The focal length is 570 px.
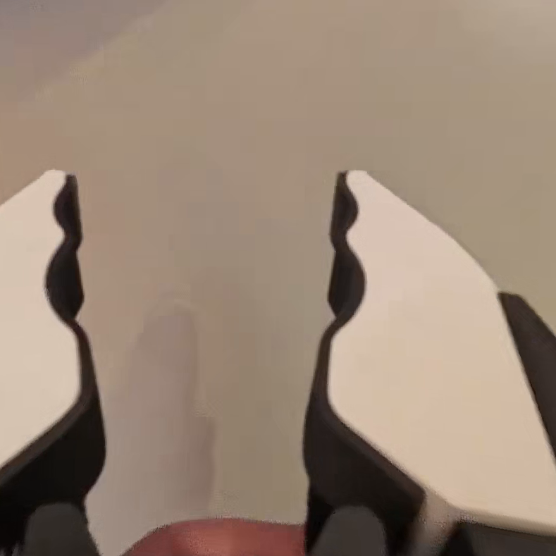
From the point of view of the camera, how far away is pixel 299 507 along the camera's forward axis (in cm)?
21.0

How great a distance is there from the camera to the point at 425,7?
28.8 cm

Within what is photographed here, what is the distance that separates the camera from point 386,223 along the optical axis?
0.109 m

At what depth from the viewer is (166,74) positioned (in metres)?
0.257

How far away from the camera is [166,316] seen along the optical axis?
0.223 m

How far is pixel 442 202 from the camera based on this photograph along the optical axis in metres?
0.255

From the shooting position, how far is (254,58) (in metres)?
0.266

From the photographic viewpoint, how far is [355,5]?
0.283 meters
